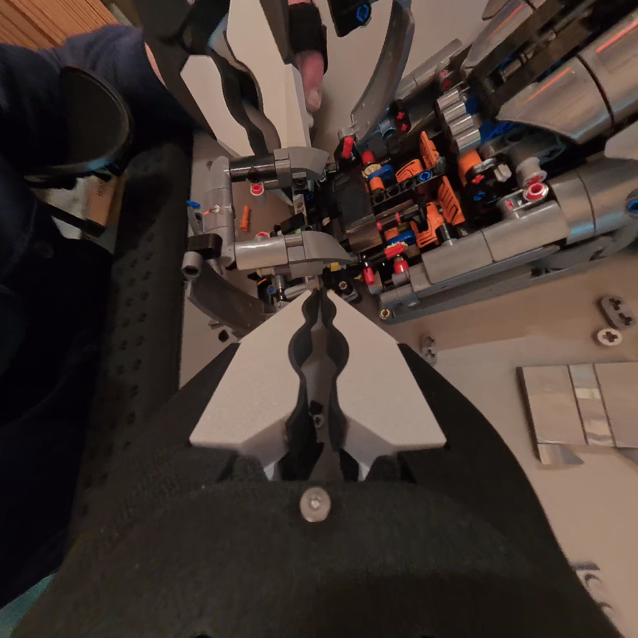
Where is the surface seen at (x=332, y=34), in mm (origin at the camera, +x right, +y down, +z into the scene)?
(13, -274, 258)

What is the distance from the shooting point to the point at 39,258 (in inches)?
8.27

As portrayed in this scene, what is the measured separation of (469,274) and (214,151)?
11.84 inches

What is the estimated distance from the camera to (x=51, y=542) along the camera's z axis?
0.719 feet

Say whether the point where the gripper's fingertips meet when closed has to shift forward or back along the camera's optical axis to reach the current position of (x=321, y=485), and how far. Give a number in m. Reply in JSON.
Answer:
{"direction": "back", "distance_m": 0.100}

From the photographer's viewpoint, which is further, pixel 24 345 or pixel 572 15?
pixel 24 345

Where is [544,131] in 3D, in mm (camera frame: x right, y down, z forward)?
(85, -71, 101)

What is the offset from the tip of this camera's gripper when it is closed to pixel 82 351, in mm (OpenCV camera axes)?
(-217, 44, 92)

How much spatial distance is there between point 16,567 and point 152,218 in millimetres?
304

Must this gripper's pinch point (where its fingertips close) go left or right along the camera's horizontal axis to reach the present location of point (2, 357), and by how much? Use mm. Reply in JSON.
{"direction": "left", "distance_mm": 211}

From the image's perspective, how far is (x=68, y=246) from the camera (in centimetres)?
24.6

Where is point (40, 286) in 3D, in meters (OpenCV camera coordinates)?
(-0.222, -0.026, 0.213)

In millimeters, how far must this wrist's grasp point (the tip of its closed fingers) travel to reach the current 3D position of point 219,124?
127

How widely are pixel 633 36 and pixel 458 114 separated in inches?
1.87

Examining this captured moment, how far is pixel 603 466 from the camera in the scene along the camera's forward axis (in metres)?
0.108

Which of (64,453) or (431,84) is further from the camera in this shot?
(64,453)

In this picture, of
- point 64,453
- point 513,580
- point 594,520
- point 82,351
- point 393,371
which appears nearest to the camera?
point 513,580

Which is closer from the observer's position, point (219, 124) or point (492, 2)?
point (492, 2)

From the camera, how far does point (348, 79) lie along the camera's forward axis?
0.232 meters

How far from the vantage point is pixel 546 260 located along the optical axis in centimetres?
11.7

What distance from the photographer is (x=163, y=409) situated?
7.1 cm

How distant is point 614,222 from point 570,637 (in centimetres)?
12.0

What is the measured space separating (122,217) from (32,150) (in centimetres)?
8.2

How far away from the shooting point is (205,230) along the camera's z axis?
0.439 ft

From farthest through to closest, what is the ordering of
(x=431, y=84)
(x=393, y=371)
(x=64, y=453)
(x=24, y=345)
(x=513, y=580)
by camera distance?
(x=64, y=453) > (x=24, y=345) > (x=431, y=84) > (x=393, y=371) > (x=513, y=580)

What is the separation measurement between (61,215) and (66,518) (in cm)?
75.2

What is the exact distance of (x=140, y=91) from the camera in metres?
0.256
